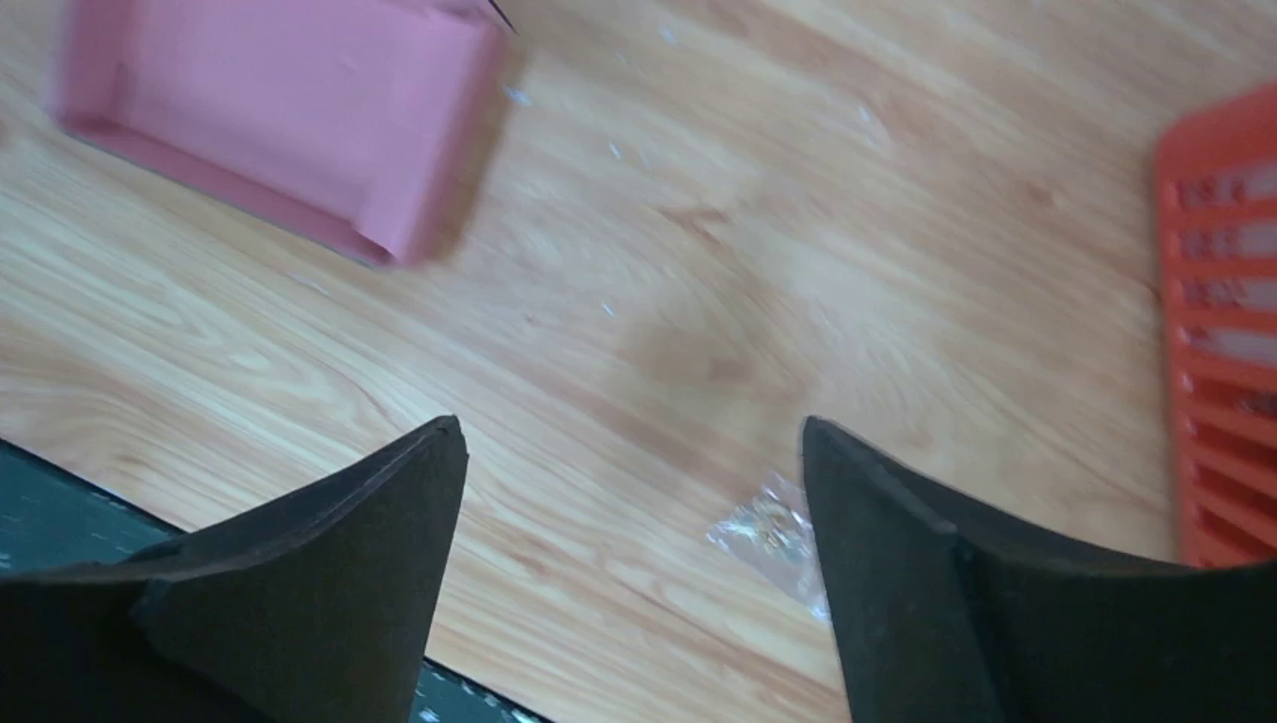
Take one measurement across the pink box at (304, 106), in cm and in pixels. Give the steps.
Real span: about 14.2 cm
Edges: (59, 51), (464, 142)
Span in the image = sqrt((464 - 59)^2 + (142 - 51)^2) = 415 px
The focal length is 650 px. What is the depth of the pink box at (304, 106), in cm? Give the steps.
Distance from the camera = focal length * real span / span in the image = 650 * 14.2 / 415 = 22.2 cm
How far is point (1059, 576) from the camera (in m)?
0.059
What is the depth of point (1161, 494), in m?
0.223
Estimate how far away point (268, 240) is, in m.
0.235
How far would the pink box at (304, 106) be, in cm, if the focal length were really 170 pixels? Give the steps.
Distance from the camera = focal length * real span / span in the image = 170 * 14.2 / 415 = 5.8 cm
